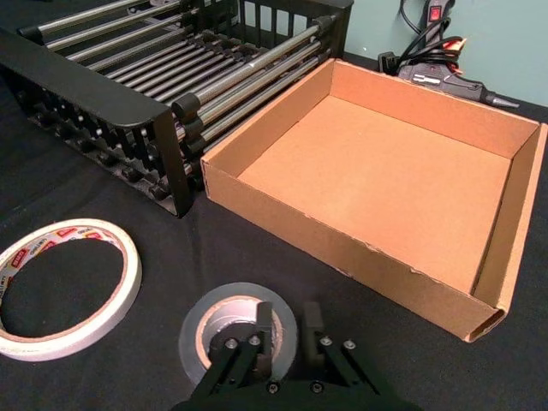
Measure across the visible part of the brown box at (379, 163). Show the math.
Physical span ≈ 20.3 cm
Endpoints: (270, 103), (523, 243)
Apparent span = √((523 − 270)² + (243 − 103)²) = 289 px
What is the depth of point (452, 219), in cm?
25.4
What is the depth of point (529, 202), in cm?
21.4
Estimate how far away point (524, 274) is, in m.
0.22
